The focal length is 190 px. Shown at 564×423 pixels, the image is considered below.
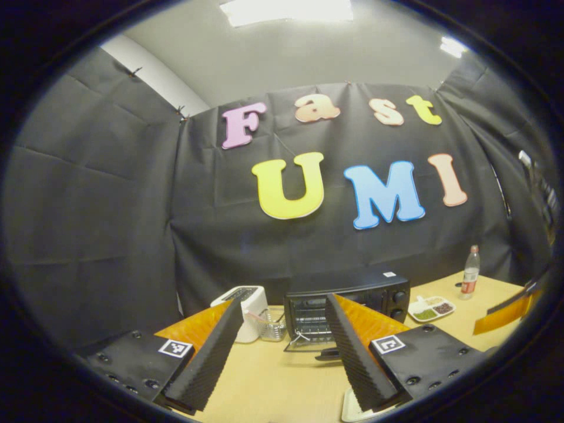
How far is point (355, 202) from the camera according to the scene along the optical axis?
79.2cm

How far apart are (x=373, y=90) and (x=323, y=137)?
635 mm

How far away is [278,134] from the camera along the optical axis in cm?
98.0

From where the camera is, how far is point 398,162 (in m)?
0.78

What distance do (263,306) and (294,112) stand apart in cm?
116.2

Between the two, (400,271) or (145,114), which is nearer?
(400,271)

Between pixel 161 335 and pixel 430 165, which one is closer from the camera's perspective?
pixel 161 335

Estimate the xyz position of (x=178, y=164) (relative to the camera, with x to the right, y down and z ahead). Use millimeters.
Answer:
(-659, -346, 1036)

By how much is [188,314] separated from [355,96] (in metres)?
1.88

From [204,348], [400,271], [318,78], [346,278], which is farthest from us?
[318,78]

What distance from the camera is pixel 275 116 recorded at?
40.43 inches

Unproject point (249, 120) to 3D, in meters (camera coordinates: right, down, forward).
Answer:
(-0.200, -0.661, 1.057)

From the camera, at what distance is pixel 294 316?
0.47 meters

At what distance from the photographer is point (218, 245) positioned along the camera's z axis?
878 mm

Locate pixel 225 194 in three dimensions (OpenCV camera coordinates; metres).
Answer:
(-0.288, -0.099, 0.934)

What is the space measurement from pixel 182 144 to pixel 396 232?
55.02 inches

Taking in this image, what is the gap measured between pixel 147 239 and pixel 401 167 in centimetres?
130.3

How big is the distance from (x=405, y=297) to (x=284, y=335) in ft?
1.35

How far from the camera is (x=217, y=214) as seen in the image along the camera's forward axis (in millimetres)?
909

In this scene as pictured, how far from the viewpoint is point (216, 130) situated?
42.61 inches

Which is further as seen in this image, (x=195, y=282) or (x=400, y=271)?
(x=195, y=282)

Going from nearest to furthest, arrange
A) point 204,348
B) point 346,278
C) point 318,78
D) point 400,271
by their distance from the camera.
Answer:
point 204,348 → point 346,278 → point 400,271 → point 318,78

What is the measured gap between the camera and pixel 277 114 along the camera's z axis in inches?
40.43
